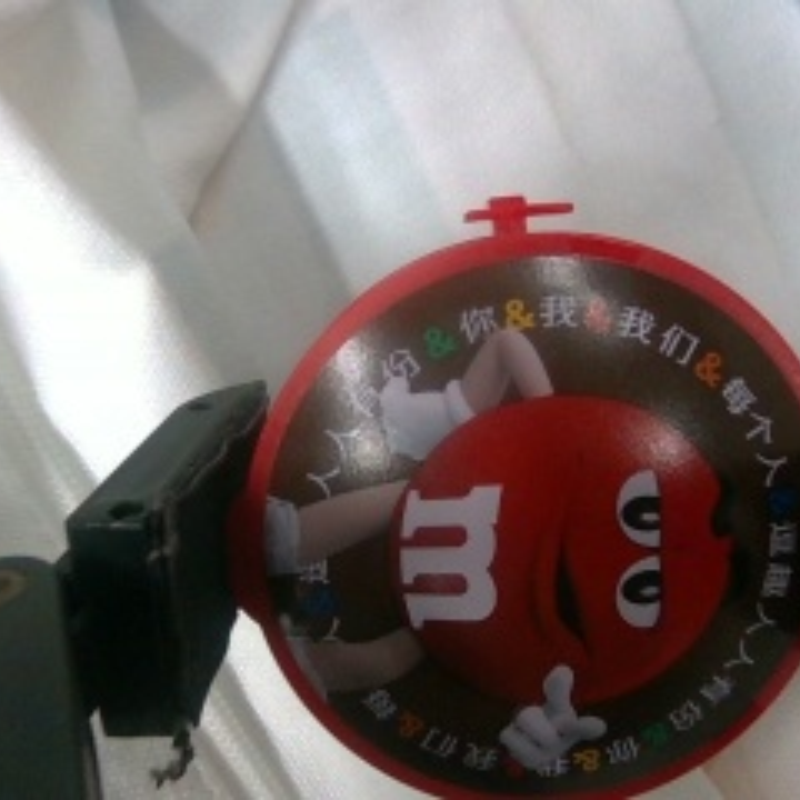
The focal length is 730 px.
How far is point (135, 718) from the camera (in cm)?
7.1
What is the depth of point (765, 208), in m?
0.174
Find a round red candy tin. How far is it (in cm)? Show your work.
Location: (538, 551)
Opposite edges: (334, 730), (753, 311)
Size in the image = √((753 - 334)² + (730 - 311)²) = 593 px
Real size ≈ 6.5 cm
Distance = focal length × real size / size in the image = 730 × 6.5 / 593 = 8.0 cm
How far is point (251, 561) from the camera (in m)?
0.080
